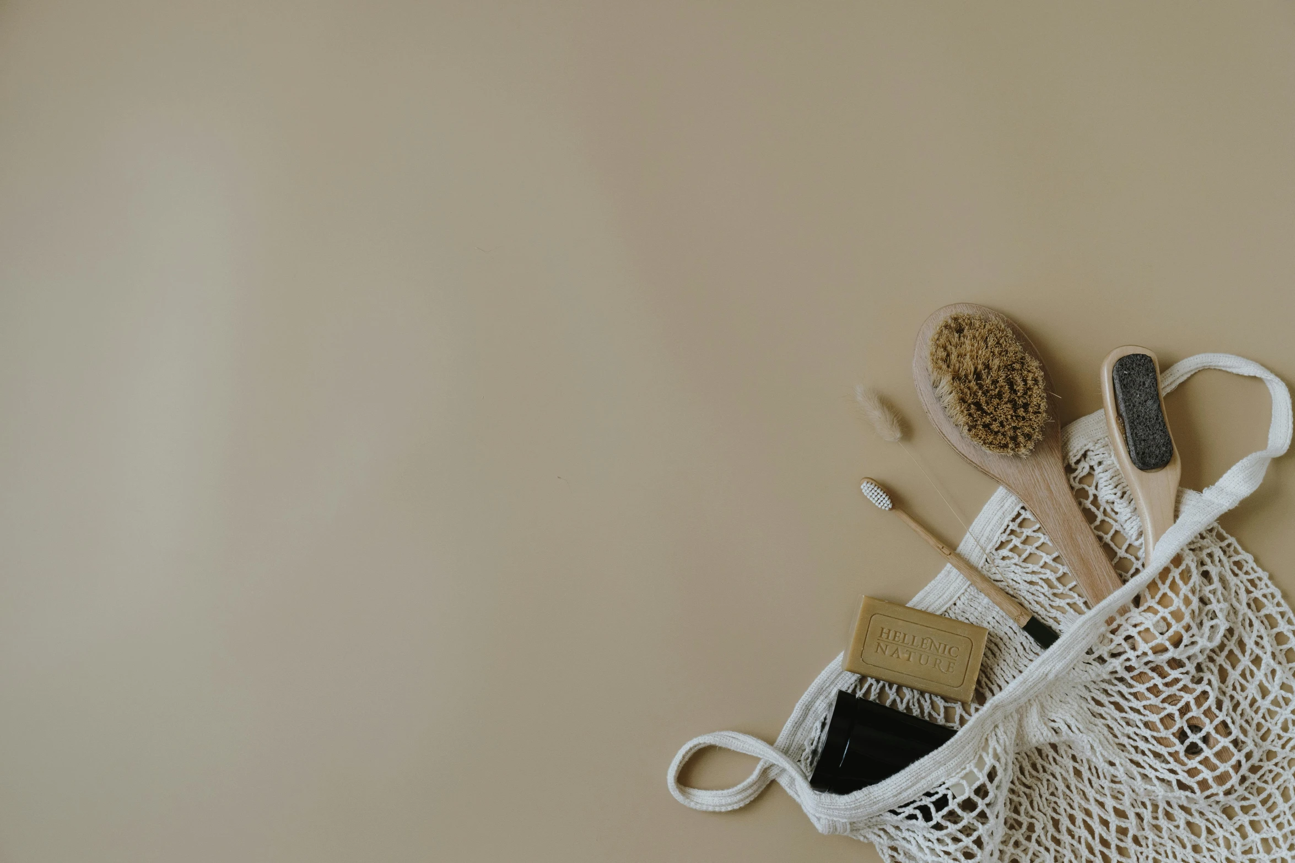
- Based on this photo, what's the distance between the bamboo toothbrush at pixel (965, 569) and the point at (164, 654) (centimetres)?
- 50.8 cm
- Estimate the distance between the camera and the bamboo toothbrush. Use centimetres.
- 49.7 cm
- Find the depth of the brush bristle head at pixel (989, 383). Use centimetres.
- 48.9 cm
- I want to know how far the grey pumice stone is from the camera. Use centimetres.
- 49.0 cm
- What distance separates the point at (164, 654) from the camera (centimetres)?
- 53.5 cm
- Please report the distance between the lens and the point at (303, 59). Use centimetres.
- 55.0 cm
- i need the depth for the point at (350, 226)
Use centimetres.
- 54.5 cm
